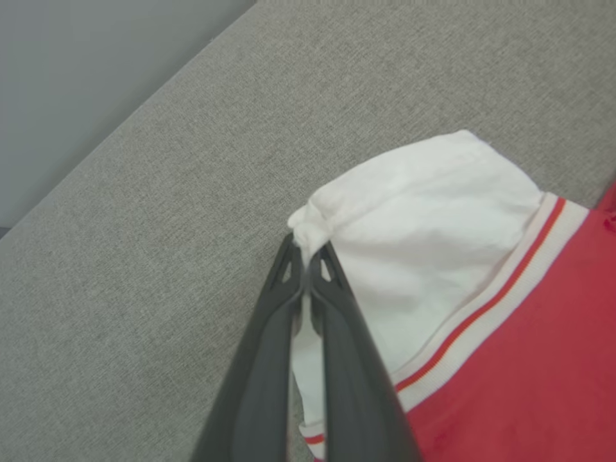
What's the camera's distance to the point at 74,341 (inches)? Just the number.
6.9
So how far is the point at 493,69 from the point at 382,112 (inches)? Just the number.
2.5
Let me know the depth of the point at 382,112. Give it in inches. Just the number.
6.8
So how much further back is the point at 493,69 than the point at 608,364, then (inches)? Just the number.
1.2
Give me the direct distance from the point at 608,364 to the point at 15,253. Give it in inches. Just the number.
13.4
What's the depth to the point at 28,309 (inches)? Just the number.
7.3
